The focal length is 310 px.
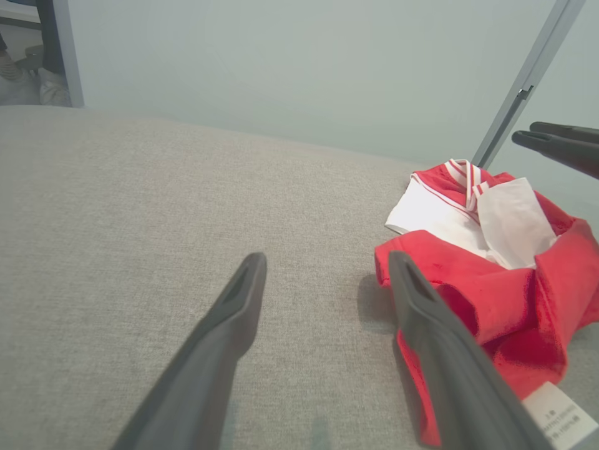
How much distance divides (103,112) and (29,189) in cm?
17.6

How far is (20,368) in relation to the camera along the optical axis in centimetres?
14.9

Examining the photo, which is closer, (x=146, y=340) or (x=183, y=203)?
(x=146, y=340)

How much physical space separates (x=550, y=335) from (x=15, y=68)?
1720 millimetres

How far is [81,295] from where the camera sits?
0.181m

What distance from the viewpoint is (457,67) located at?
0.648 metres

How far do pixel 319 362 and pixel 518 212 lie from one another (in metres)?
0.223

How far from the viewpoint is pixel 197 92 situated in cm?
68.0

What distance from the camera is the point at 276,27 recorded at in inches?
23.91

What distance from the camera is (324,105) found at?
2.279 feet

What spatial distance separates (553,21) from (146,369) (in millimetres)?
924

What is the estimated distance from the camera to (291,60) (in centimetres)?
64.3

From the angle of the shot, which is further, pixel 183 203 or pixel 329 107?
pixel 329 107

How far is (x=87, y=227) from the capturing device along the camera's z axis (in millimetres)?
223

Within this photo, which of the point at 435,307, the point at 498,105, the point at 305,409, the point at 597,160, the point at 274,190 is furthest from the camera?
the point at 498,105

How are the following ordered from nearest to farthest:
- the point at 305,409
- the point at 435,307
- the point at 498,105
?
the point at 435,307
the point at 305,409
the point at 498,105

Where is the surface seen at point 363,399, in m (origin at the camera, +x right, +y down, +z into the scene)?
(0.035, 0.096, 0.160)

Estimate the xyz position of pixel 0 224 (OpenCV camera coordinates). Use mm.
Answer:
(-198, -1, 215)

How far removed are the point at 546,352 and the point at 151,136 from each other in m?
0.402

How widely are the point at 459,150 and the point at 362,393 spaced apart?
2.518ft

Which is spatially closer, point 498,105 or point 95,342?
point 95,342

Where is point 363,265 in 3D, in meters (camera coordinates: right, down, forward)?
(0.050, 0.032, 0.235)

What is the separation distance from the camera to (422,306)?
0.246 ft
